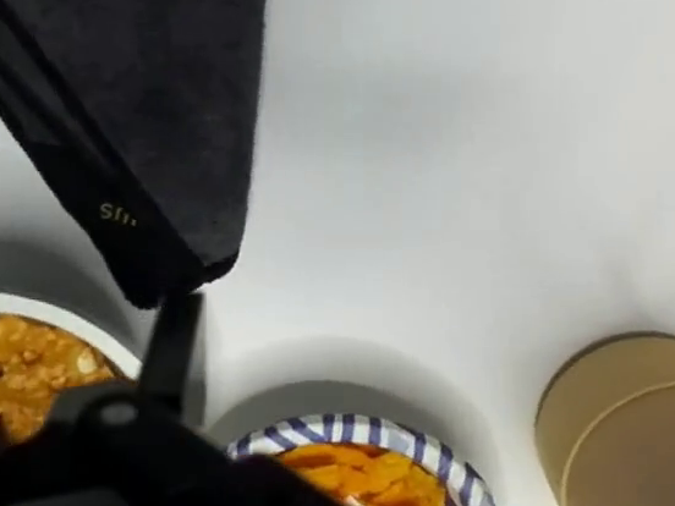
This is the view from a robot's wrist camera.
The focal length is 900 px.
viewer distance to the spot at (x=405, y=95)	14.6 inches.
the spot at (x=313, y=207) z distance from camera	15.1 inches.
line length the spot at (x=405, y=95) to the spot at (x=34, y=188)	6.3 inches.
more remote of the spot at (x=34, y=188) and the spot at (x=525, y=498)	The spot at (x=525, y=498).
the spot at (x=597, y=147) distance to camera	15.1 inches.
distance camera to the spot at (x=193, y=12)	13.2 inches.
